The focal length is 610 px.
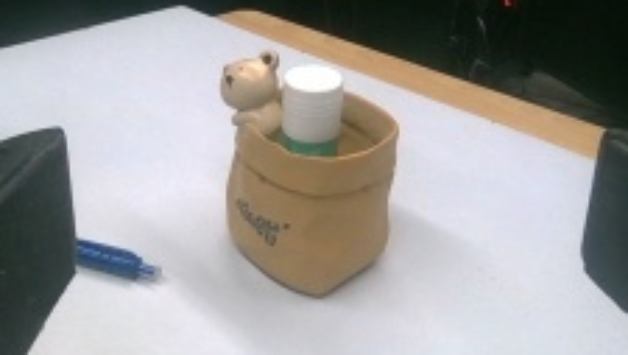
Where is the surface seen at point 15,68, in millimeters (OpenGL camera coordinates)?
(-264, 96, -509)

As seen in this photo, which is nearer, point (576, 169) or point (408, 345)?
point (408, 345)

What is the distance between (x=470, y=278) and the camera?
31.7 cm

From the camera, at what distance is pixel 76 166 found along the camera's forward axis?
1.257 ft

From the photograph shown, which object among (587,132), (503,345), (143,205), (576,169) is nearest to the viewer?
(503,345)

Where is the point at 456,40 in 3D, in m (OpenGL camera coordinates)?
(0.433, 0.421, -1.864)

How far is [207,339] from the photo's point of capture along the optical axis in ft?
0.890

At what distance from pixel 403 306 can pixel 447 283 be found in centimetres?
2.9

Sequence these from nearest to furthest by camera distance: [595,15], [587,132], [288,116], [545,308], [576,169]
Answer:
[288,116] < [545,308] < [576,169] < [587,132] < [595,15]

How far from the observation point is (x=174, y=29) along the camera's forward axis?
619 mm

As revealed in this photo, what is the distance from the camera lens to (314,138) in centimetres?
25.9

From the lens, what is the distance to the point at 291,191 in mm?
267

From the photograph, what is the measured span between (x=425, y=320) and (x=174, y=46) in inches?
15.48

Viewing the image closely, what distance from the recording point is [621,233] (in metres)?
0.093

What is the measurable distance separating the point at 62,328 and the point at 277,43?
15.14 inches

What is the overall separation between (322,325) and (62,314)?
0.118 m

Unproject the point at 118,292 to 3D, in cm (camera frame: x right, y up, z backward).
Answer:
(-9.4, -5.5, -29.1)

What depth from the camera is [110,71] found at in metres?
0.516

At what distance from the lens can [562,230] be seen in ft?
1.166

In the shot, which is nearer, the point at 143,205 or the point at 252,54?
the point at 143,205

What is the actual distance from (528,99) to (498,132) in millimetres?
1680

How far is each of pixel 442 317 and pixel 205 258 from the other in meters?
0.120

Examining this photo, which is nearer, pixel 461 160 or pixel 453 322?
pixel 453 322
